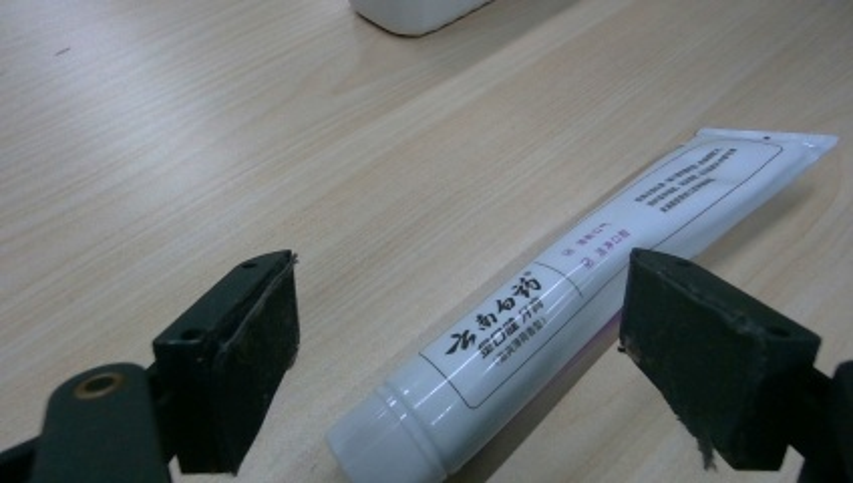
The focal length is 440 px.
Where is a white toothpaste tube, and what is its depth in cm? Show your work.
Position in the image: (564, 310)
Endpoints: (543, 251), (606, 324)
Apparent span = √((606 - 543)² + (324 - 251)²) = 96 px
Physical span ≈ 2.8 cm
Depth = focal length · physical span / apparent span = 440 · 2.8 / 96 = 12.8 cm
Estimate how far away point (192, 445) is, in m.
0.065
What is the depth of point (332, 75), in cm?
22.9
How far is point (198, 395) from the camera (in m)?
0.062
